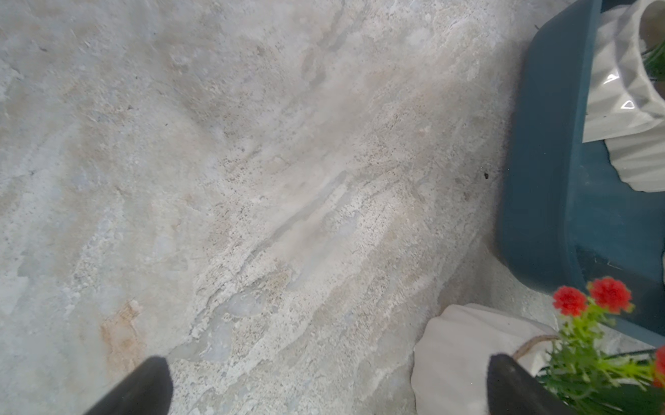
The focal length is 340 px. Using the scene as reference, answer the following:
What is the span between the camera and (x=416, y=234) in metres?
0.250

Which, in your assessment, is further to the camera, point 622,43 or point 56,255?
point 622,43

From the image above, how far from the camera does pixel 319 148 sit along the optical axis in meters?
0.226

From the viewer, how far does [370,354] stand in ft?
0.767

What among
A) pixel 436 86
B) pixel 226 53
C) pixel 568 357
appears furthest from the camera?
pixel 436 86

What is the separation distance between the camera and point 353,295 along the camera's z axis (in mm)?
231

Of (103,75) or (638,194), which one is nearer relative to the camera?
(103,75)

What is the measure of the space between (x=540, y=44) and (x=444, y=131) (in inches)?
4.29

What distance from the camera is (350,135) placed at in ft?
0.770

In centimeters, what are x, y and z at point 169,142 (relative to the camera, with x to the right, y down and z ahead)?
(-9.6, -3.6, 19.4)

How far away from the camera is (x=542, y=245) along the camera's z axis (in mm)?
221

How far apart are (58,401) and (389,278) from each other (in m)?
0.193

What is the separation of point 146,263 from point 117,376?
0.055 m

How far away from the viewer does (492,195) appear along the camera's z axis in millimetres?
276

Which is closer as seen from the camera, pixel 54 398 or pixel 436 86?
pixel 54 398

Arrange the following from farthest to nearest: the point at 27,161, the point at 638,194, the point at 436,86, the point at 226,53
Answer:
1. the point at 638,194
2. the point at 436,86
3. the point at 226,53
4. the point at 27,161

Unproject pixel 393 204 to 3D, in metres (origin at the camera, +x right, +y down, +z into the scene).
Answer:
(0.043, -0.003, 0.244)

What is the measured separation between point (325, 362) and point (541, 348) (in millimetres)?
123

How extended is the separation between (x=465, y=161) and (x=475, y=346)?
129 millimetres

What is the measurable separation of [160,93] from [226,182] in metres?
0.062

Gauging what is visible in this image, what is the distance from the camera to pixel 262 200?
0.212m

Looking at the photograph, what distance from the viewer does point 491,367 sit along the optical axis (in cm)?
9.7

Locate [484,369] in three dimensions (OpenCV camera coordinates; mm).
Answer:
(82, 81, 192)
